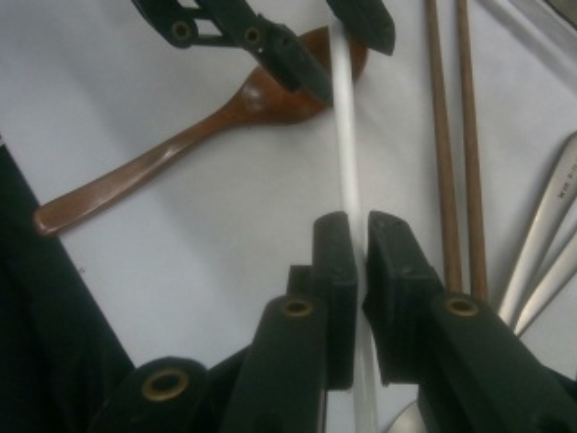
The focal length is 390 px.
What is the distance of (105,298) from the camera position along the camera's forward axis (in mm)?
195

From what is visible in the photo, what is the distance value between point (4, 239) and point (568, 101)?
32.9cm

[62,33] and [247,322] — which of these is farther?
[62,33]

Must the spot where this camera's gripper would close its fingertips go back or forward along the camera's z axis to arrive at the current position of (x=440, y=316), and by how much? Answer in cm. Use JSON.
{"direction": "back", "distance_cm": 4.7}

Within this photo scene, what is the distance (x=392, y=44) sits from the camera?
14.8cm

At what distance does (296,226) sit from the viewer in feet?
0.612

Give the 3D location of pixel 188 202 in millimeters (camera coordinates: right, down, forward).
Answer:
(-49, -7, 198)

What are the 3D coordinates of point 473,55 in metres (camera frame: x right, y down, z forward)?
(0.092, -0.081, 0.188)

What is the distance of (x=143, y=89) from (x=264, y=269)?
0.117m

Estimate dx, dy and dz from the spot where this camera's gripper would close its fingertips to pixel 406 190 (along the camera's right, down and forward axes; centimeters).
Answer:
(3.7, -1.9, 7.0)

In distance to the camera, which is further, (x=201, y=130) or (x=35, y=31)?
(x=35, y=31)

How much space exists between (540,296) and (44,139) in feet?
0.837

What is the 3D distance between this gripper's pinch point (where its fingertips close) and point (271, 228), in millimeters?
82

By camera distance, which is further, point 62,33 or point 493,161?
point 62,33

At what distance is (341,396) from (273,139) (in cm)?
12.3

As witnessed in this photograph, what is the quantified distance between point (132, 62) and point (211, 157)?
0.242ft

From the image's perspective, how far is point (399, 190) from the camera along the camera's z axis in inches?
7.14

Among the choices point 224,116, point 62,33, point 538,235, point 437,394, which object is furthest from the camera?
point 62,33

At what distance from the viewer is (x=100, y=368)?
0.779 ft

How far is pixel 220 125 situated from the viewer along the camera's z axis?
190 mm

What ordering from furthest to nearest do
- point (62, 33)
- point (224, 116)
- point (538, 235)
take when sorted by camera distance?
point (62, 33) → point (224, 116) → point (538, 235)

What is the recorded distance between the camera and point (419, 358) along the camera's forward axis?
70 millimetres

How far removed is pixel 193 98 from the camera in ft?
0.685

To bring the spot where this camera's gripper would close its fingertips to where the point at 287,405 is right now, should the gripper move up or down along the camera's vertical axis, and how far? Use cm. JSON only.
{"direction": "down", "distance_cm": 1.6}

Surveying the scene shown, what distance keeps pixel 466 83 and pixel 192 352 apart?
0.591 feet

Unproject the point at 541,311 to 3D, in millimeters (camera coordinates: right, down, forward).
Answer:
(107, 40, 156)

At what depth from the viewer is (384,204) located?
18.1 cm
